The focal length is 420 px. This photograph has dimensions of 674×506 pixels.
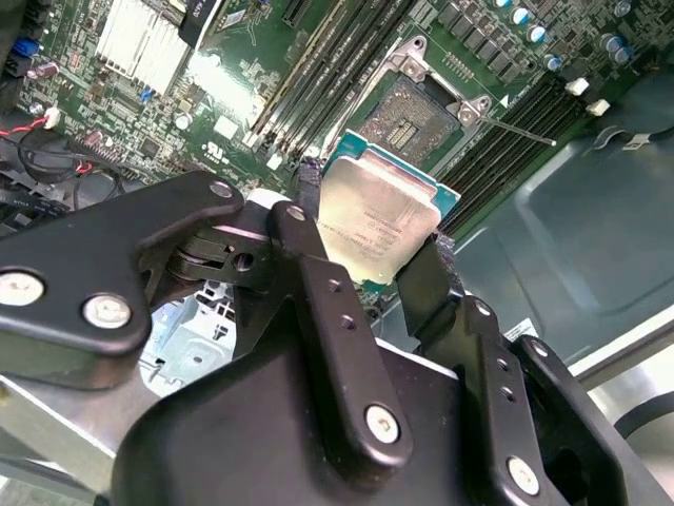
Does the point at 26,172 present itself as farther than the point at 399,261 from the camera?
Yes

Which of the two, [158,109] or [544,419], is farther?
[158,109]

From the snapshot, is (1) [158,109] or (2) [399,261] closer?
(2) [399,261]

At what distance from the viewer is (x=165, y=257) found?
8.8 centimetres

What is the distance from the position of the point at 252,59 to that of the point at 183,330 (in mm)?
177

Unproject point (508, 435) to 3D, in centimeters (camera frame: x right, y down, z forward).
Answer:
(3.1, 3.3, 7.4)

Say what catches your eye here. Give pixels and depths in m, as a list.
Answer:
- cpu (378, 211): 0.142 m

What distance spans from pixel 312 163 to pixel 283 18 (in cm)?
14.2

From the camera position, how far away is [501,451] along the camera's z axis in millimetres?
69

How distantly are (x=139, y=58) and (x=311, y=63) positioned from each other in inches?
4.05

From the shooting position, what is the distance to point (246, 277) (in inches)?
4.18

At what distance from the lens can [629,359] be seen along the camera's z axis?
17.4cm

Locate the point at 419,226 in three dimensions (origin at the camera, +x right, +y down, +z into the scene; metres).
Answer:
(0.029, -0.009, 0.145)

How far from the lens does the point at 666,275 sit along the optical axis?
177 mm

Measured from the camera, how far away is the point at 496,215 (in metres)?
0.298

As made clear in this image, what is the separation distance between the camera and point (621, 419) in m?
0.318

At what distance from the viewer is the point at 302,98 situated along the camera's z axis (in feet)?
0.861

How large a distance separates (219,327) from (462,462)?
0.224 metres
